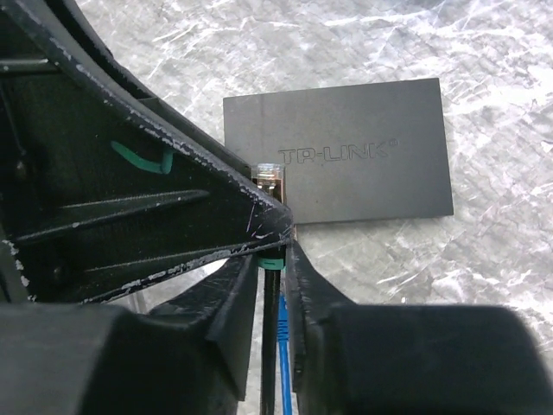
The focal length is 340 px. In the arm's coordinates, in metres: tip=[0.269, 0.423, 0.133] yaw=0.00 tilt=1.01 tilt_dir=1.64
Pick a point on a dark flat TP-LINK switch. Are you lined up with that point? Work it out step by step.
Dark flat TP-LINK switch: pixel (346, 151)
Where the gripper would land if lowered vertically: (270, 248)
Gap right in the image ≈ 0.039 m
Gap up in the image ≈ 0.069 m
Image right, in the arm's axes = (cos(yaw), sin(yaw)) = (cos(0.00), sin(0.00)) = (1.000, 0.000)
Image up, in the arm's axes = (-sin(yaw), cos(yaw)) = (0.000, 1.000)
Move = gap right × image right + gap up × image up = 0.039 × (1.000, 0.000) + 0.069 × (0.000, 1.000) = (0.039, 0.069) m
Target = tip + move = (0.269, 0.423) + (0.039, 0.069) = (0.308, 0.492) m
Length of the move = √(0.039² + 0.069²) = 0.079 m
Lined up (within 0.02 m)? 0.079 ≥ 0.02, so no
